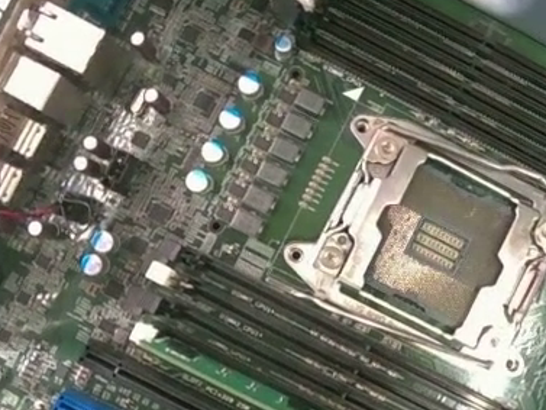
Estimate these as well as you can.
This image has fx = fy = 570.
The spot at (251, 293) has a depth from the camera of 218 millimetres.
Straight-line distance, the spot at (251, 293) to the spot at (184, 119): 73 millimetres.
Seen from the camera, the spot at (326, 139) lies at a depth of 226 millimetres.
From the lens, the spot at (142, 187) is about 230 millimetres away.
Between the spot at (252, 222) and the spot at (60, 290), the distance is 80 millimetres.
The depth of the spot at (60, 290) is 228 millimetres.
